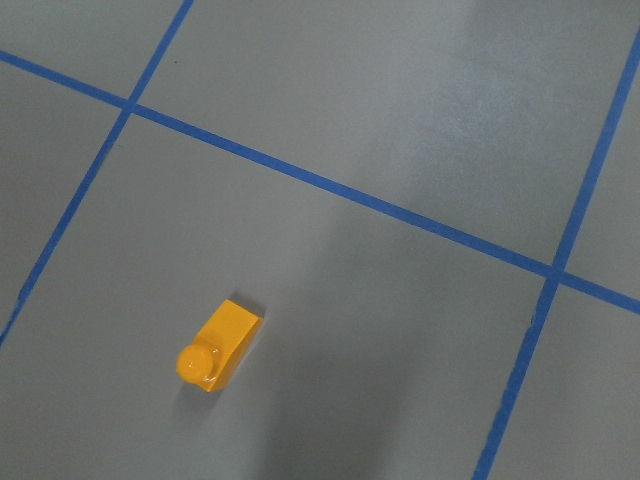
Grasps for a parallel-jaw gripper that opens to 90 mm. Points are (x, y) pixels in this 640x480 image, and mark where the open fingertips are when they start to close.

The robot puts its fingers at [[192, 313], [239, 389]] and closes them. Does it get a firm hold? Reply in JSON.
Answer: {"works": true}

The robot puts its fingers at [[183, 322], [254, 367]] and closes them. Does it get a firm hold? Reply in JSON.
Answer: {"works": true}

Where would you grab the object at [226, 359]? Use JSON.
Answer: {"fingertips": [[191, 325], [248, 361]]}

